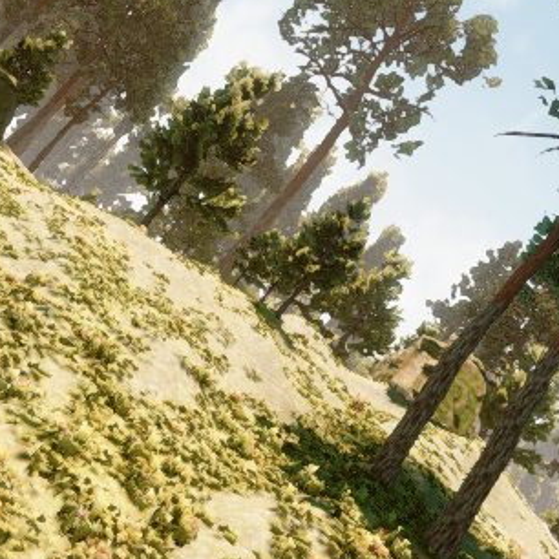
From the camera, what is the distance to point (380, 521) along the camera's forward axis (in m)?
13.2

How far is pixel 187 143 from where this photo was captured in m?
24.6

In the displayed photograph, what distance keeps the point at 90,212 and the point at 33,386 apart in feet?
40.7

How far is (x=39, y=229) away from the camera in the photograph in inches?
654

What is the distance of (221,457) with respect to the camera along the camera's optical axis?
1234 centimetres

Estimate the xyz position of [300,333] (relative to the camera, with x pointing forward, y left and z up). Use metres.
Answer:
(27.70, -0.88, -2.39)

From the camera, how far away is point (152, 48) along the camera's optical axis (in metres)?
51.1

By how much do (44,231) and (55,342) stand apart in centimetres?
619

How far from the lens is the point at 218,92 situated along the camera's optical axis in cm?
2575

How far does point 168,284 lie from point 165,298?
3.87ft

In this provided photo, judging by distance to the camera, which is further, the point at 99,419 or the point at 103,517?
the point at 99,419

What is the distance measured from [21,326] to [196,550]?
18.1 ft

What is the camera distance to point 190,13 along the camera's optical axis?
53.4 meters

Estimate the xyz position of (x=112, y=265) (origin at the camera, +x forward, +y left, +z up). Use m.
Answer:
(17.80, 5.21, 0.48)

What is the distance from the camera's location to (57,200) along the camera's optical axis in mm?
20139

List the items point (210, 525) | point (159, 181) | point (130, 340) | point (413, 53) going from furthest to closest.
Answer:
1. point (413, 53)
2. point (159, 181)
3. point (130, 340)
4. point (210, 525)

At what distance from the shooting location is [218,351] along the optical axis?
56.8 ft

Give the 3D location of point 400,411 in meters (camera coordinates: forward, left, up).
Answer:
(27.90, -5.45, -5.92)

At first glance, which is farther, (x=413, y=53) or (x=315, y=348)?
(x=413, y=53)

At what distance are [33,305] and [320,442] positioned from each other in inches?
350

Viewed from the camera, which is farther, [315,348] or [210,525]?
[315,348]

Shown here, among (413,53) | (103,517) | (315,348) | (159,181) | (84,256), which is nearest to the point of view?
(103,517)

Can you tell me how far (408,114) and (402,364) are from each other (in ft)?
110
